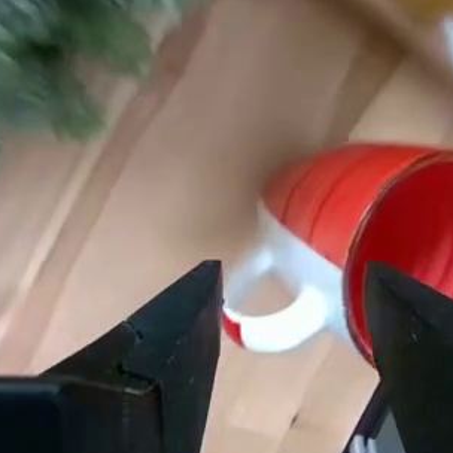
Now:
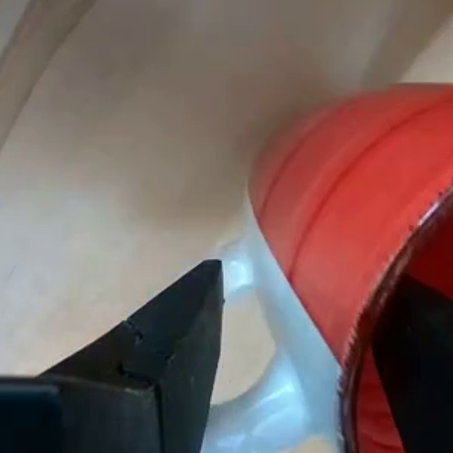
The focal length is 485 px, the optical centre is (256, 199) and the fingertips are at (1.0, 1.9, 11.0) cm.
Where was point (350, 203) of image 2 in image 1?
[334, 212]
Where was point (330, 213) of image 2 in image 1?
[322, 219]
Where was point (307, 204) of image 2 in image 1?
[310, 214]
